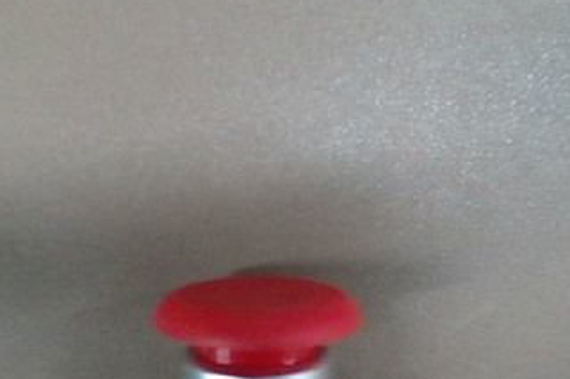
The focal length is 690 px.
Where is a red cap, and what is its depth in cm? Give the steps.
Pixel: (246, 324)
Edges: (155, 326), (358, 326)
Span in pixels = 358 - 155 = 203 px
Physical span ~ 3.9 cm
Depth = focal length * physical span / span in pixels = 690 * 3.9 / 203 = 13.3 cm
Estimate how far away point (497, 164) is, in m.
0.149
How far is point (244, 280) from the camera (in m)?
0.145
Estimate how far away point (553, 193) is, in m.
0.150
